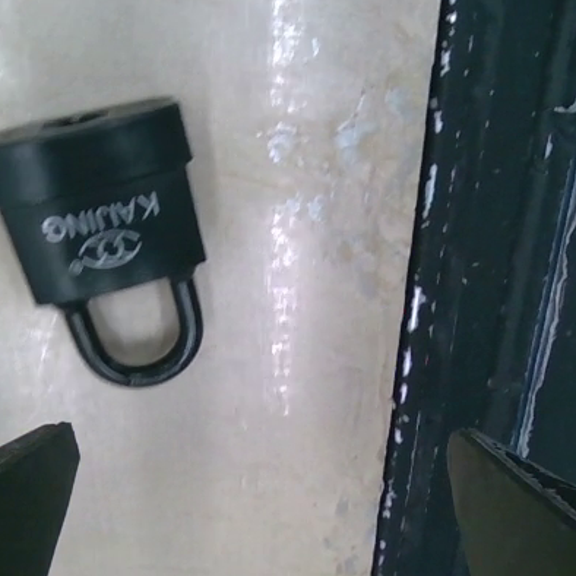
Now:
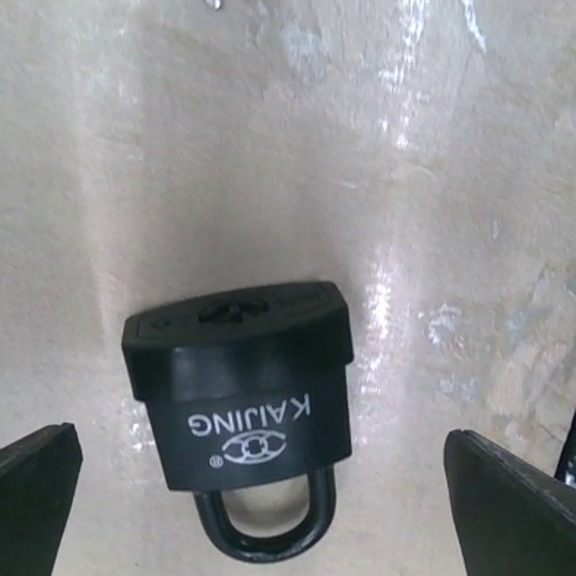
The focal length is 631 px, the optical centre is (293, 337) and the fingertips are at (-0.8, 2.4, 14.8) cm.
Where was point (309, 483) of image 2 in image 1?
[174, 301]
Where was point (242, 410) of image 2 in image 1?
[93, 210]
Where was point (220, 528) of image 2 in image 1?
[93, 349]
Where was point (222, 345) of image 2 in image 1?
[65, 138]
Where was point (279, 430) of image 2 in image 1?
[132, 229]
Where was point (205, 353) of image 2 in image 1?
[49, 145]
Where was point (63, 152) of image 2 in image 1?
out of view
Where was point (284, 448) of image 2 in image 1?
[139, 248]
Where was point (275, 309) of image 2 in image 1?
[114, 113]
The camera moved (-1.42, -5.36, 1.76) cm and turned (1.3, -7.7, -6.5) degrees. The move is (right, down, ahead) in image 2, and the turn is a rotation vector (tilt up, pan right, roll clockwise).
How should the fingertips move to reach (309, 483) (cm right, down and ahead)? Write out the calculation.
Same point in image 1: (174, 301)
Lens distortion: small
Without the rotation = (174, 301) rotated by (-1.3, 7.7, 6.5) degrees = (264, 308)
Parallax in y = 308 − 483 = -175 px
Pixels from centre = 308 − 337 = -29 px
Depth = (focal length × move down − pixels from centre × move ahead) / parallax = (631 × (-5.36) − (-29) × 1.76) / (-175) = (-3382.16 − (-51.04)) / (-175) = -3331.12 / (-175) = 19.0 cm
Right of the camera = (x − centre x) × depth / focal length = (309 − 293) × 19.0 / 631 = 0.5 cm
Down from the camera = (y − centre y) × depth / focal length = (483 − 337) × 19.0 / 631 = 4.4 cm
Offset = (right, down, depth) − fingertips = (0.5, 4.4, 19.0) − (-0.8, 2.4, 14.8) = (1.3, 2.0, 4.2) cm
Between the fingers? no
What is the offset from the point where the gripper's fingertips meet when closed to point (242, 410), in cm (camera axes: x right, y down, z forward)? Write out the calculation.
Same point in image 1: (93, 210)
Lens distortion: small
Without the rotation = (93, 210) rotated by (-1.3, 7.7, 6.5) degrees = (198, 212)
Parallax in y = 212 − 410 = -198 px
Pixels from centre = 212 − 337 = -125 px
Depth = (focal length × move down − pixels from centre × move ahead) / parallax = (631 × (-5.36) − (-125) × 1.76) / (-198) = (-3382.16 − (-220)) / (-198) = -3162.16 / (-198) = 16.0 cm
Right of the camera = (x − centre x) × depth / focal length = (242 − 293) × 16.0 / 631 = -1.3 cm
Down from the camera = (y − centre y) × depth / focal length = (410 − 337) × 16.0 / 631 = 1.9 cm
Offset = (right, down, depth) − fingertips = (-1.3, 1.9, 16.0) − (-0.8, 2.4, 14.8) = (-0.5, -0.5, 1.2) cm
Between the fingers? maybe
